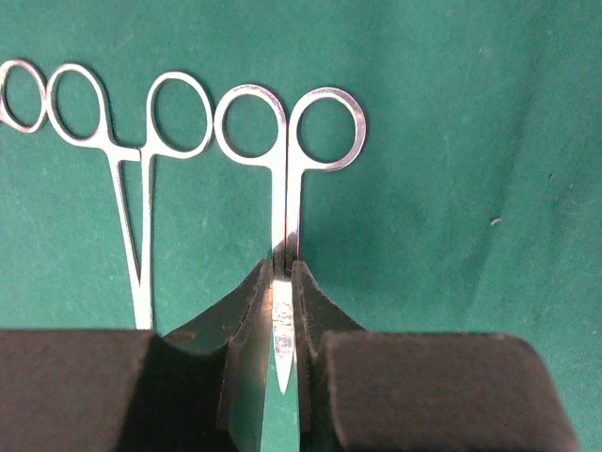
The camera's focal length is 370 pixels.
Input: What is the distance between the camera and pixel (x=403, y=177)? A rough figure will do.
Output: It's about 5 in away.
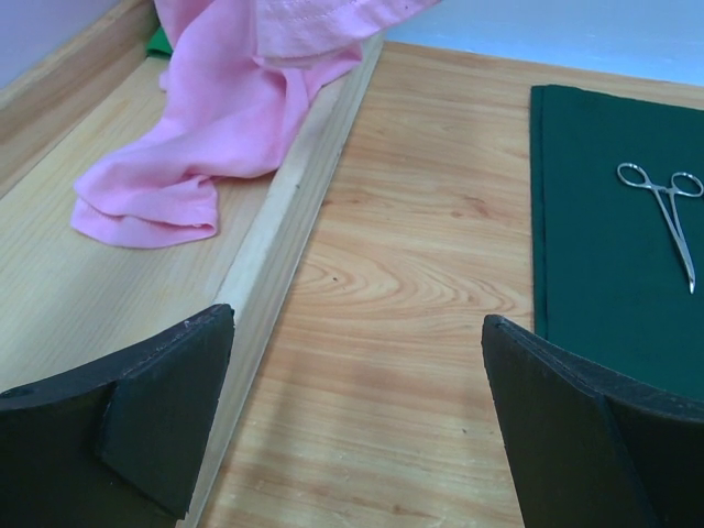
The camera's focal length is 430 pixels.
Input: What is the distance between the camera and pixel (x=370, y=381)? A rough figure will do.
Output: It's about 9 in away.
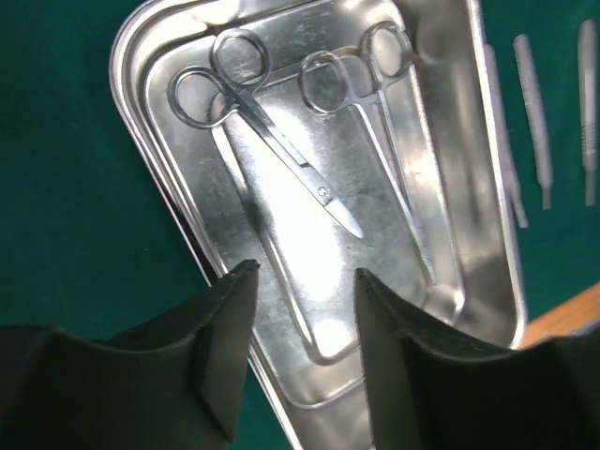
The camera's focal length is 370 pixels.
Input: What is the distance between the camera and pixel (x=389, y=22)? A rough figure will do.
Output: It's about 8 in away.
